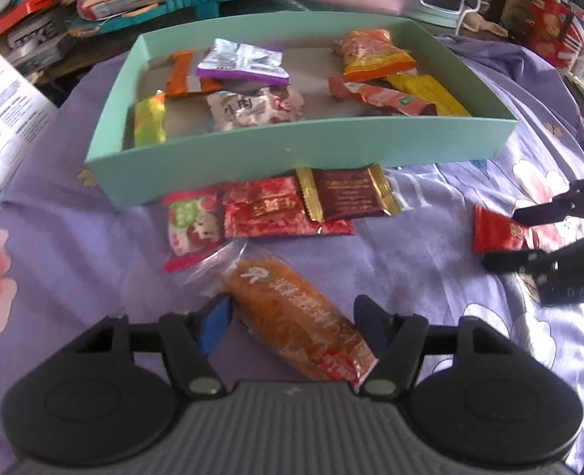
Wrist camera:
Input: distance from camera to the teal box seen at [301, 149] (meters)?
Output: 0.211
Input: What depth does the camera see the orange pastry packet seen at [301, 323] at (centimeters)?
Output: 13.3
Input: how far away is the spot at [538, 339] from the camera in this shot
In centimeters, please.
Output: 16.8
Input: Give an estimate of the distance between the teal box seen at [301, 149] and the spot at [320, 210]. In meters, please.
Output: 0.046
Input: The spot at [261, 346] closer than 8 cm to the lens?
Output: No
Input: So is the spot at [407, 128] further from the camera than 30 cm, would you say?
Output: No
